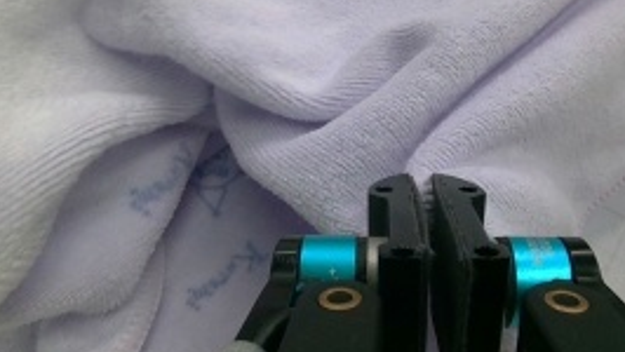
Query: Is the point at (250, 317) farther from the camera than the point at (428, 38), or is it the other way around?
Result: The point at (428, 38).
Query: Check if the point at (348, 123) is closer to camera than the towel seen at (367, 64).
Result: Yes.
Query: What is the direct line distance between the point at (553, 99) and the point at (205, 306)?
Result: 11.6 centimeters.
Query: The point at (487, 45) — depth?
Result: 13.4 centimeters.
